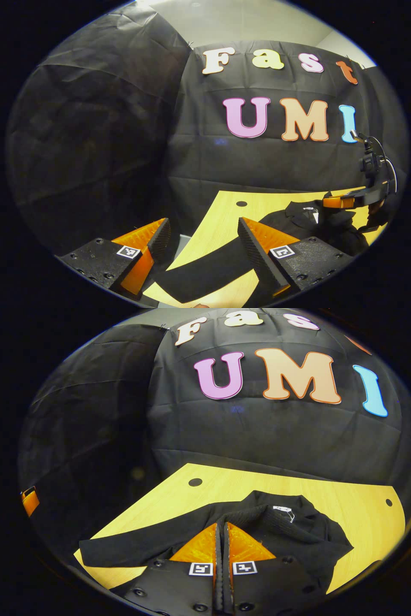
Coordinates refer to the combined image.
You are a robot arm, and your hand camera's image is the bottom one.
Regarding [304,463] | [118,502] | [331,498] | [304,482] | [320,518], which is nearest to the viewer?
[320,518]

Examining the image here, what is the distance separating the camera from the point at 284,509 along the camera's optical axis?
0.33 meters

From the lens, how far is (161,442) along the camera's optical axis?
1107 millimetres

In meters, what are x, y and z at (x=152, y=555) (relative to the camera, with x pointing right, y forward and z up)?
(-0.127, 0.232, -0.230)

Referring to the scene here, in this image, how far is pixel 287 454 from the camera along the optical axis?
1.971ft

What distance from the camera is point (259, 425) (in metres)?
0.63

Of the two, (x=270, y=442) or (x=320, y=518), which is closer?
(x=320, y=518)

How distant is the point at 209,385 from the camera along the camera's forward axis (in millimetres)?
694

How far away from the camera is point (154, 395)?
0.93 metres

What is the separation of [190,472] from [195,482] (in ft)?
0.31

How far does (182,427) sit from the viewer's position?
926 millimetres

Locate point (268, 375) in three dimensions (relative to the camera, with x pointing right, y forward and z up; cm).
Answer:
(27.0, 48.6, 46.4)

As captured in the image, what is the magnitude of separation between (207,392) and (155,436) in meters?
0.61

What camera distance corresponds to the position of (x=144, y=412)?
972mm

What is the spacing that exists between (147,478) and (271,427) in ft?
3.50

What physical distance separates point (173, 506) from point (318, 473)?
0.66 metres

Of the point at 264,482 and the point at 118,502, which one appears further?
the point at 118,502
